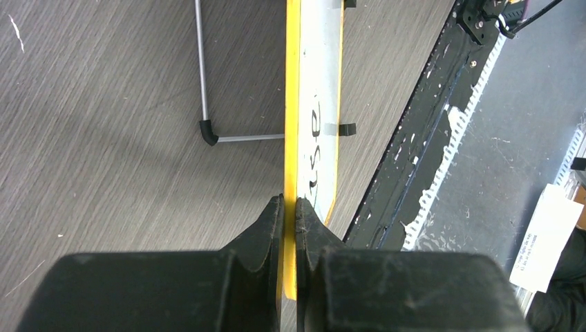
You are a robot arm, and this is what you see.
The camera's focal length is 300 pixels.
**Exercise: find the lateral displacement from the fingertips to the thin grey rod seen at (200,55). Answer in a sentence.**
For the fingers to line up with the thin grey rod seen at (200,55), the hand should shift 8.4cm left.

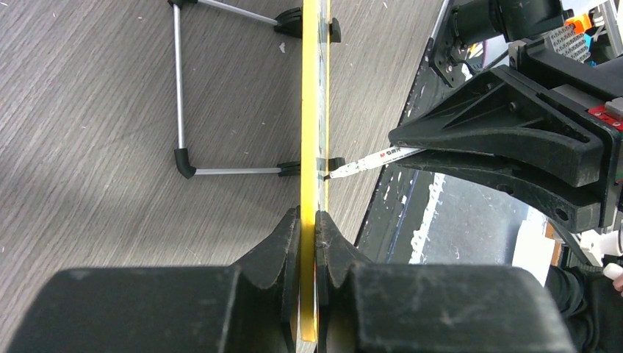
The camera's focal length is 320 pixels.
**Exercise: find the lateral displacement from the fingertips to the marker seen at (394,154). Answer in a sentence.**
For the fingers to line up with the marker seen at (394,154), the hand should shift 6.3cm right.

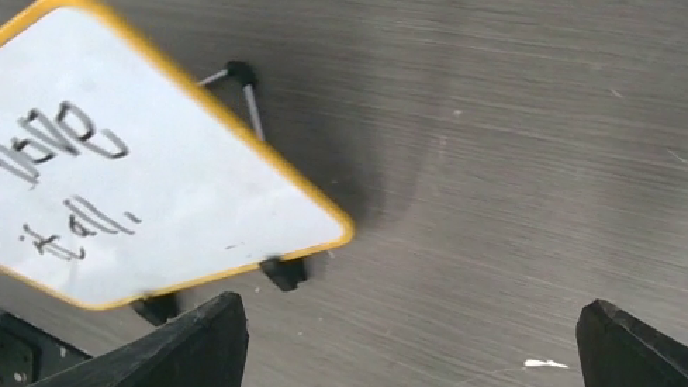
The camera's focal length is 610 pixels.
**Exercise: find the lateral displacement from the fingertips to the whiteboard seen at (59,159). Answer in a sentence.**
For the fingers to line up with the whiteboard, the hand should shift 20.7cm left.

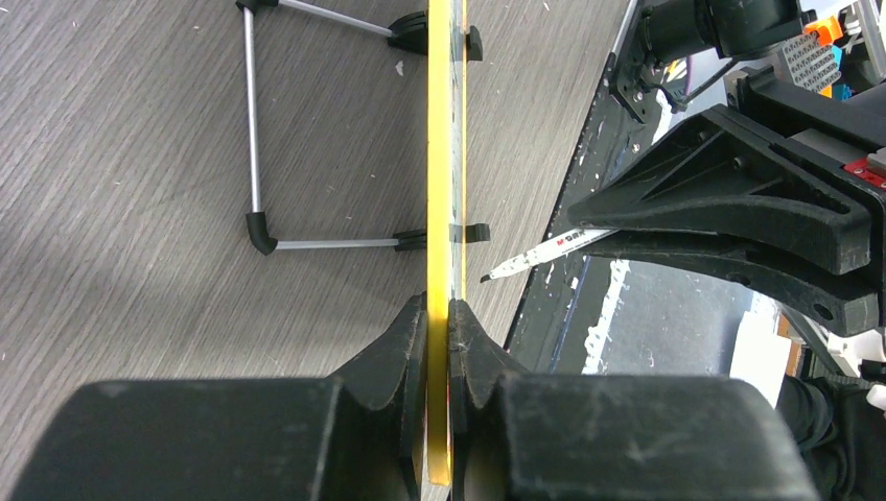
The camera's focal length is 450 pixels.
**Exercise: find the lateral displacement from the fingertips to the marker. Answer in a sentence.**
For the fingers to line up with the marker, the hand should shift 6.1cm right.

